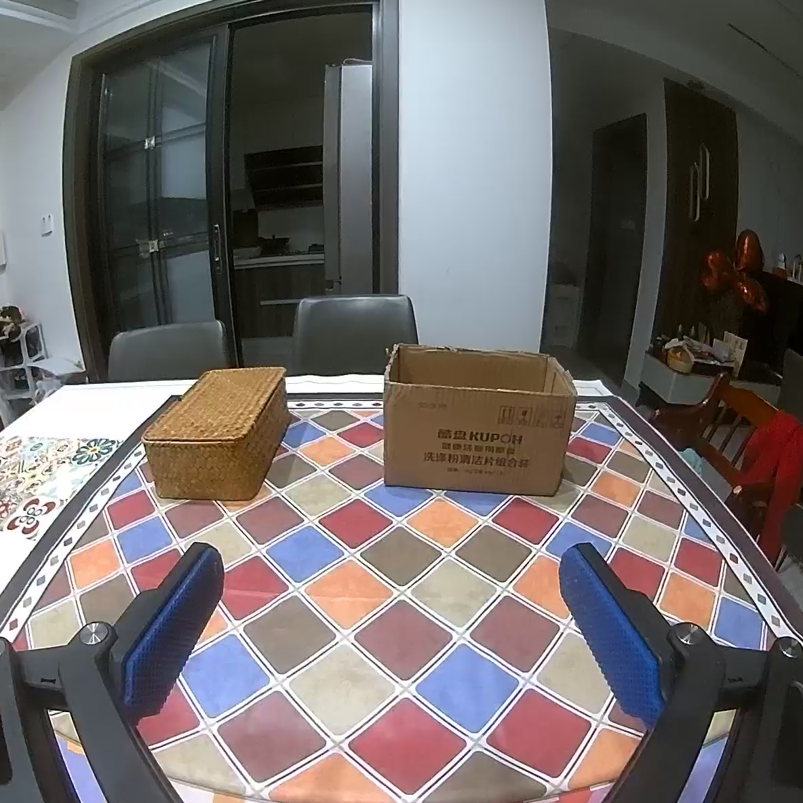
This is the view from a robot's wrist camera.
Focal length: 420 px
Q1. Suppose a robot drags the lidded woven basket seen at (218,431) a little to the right. Relative to the image, is that toward the centre or away from the centre?
A1. toward the centre

Q2. Should a planner that only sees the left half of the picture be able to grasp the lidded woven basket seen at (218,431)?
A2. yes

